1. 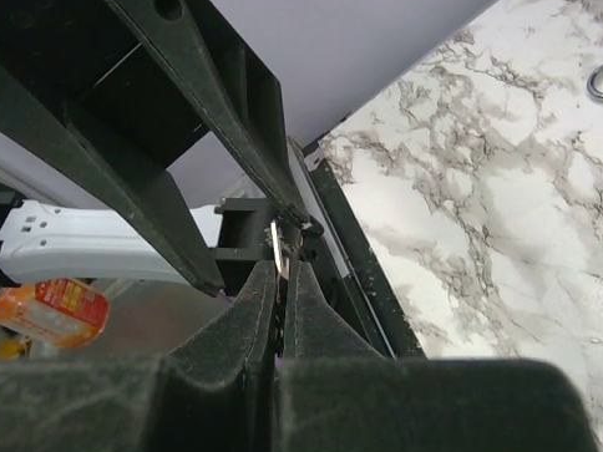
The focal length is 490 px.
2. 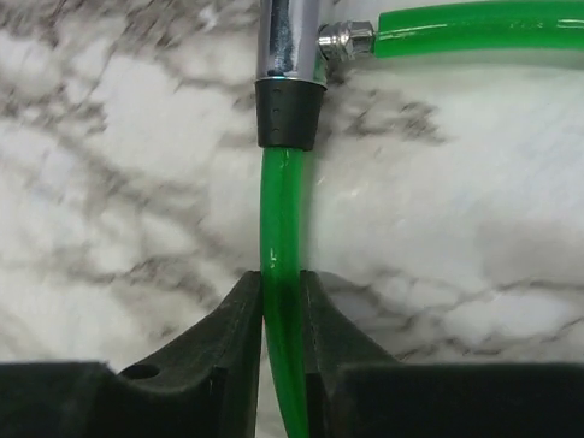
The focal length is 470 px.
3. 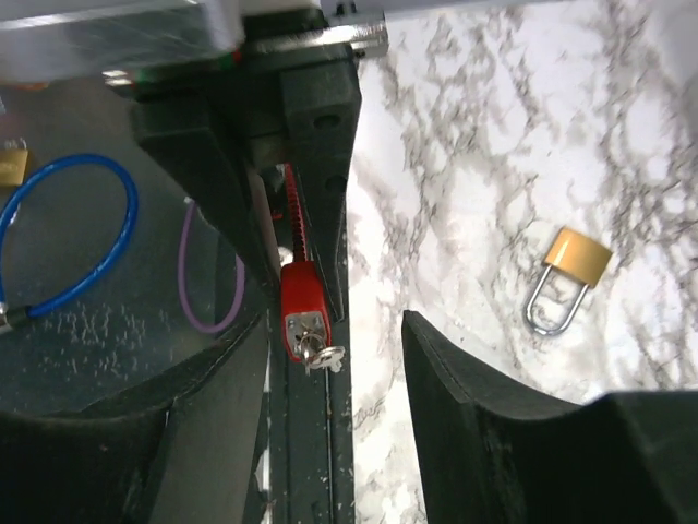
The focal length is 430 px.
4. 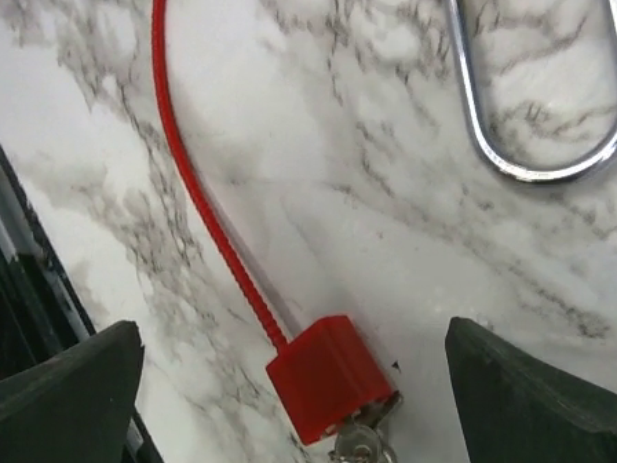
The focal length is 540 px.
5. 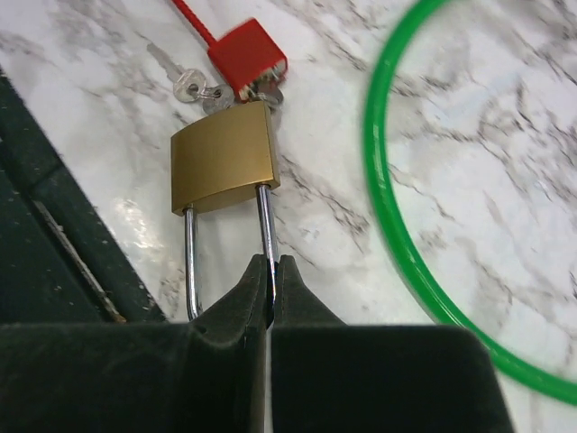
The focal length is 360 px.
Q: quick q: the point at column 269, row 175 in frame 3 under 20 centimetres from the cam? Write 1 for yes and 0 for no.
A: 0
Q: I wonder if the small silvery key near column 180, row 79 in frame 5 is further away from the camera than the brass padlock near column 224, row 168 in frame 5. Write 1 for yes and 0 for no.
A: 1
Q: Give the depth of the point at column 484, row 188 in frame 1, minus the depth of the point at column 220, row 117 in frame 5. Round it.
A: 30 centimetres
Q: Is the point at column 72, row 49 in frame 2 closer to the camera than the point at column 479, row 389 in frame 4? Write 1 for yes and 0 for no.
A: 0
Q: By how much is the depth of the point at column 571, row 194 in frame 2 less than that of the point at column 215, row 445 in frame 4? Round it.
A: 9 centimetres
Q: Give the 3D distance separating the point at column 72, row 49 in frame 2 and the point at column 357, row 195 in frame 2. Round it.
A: 12 centimetres
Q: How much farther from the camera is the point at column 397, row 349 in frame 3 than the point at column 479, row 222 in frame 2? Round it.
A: 32 centimetres
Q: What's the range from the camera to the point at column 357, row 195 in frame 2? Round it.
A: 15 centimetres
